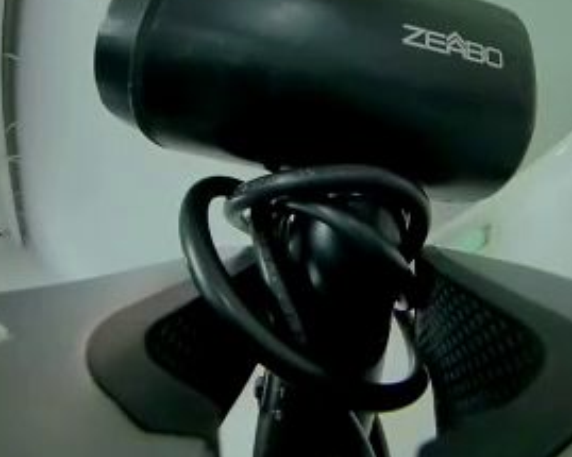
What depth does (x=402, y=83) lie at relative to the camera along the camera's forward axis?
0.073 m

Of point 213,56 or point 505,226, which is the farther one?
point 505,226

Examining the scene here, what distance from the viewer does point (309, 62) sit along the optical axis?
71 mm

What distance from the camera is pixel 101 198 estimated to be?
1.345 meters

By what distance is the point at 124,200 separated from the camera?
120.8 centimetres

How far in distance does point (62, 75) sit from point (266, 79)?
1.572m

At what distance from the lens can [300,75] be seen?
2.86 inches

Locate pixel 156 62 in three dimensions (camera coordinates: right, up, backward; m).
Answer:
(-0.034, 0.038, -0.072)

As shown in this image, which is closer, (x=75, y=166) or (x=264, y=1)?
(x=264, y=1)

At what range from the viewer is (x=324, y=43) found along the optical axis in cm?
7.0

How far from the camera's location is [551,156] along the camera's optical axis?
0.424m

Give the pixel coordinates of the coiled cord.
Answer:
(288, 226)

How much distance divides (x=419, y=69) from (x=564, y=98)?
2.217 ft

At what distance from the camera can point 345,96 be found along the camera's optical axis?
7.6 cm

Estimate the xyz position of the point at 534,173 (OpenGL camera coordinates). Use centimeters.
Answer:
(41.9, 6.3, -45.1)

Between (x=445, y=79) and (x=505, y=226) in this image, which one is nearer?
(x=445, y=79)

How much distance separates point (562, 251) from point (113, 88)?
54.0 cm

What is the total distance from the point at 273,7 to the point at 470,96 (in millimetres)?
61
